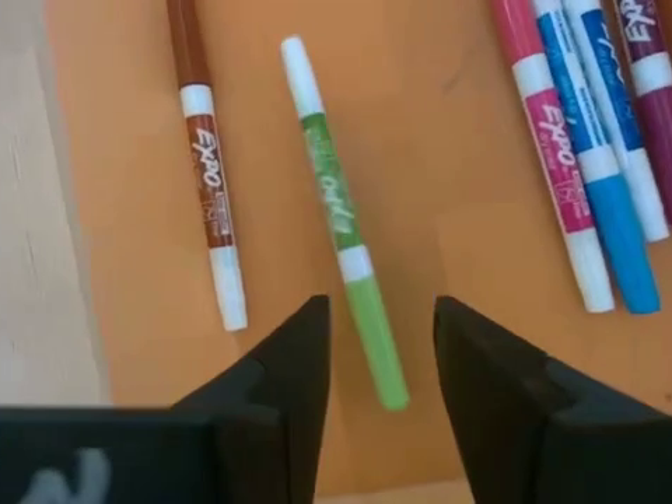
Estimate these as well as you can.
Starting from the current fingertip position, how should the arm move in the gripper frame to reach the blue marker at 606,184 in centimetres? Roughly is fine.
8 centimetres to the right / 3 centimetres up / 5 centimetres forward

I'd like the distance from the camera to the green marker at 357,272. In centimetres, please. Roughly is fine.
about 16 centimetres

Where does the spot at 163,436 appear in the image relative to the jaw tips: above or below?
below

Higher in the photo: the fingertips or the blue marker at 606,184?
the blue marker at 606,184

